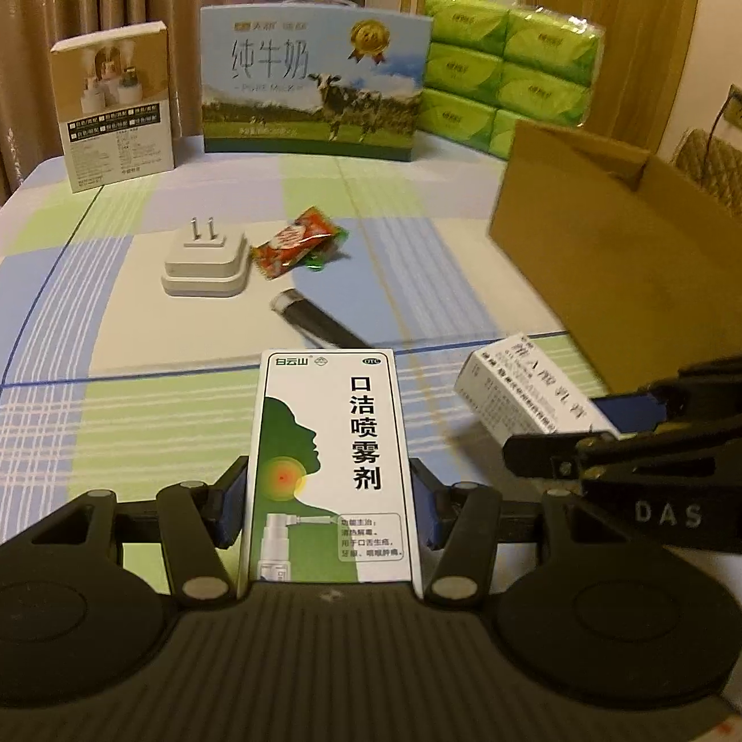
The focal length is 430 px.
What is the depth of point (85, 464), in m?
0.205
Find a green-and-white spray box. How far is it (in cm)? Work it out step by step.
Pixel: (330, 457)
Edge pixels: (249, 472), (409, 466)
Apparent span = √((409 - 249)² + (472 - 466)²) = 160 px
True span ≈ 5.3 cm
Distance from the camera = focal length · true span / apparent span = 430 · 5.3 / 160 = 14.2 cm
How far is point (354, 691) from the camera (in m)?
0.041
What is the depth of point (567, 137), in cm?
31.2
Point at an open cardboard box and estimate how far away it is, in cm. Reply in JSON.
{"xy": [644, 251], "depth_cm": 21.1}
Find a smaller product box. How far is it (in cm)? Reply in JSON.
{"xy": [116, 109], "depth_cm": 36.5}
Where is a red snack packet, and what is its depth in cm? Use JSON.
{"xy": [293, 243], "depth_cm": 32.1}
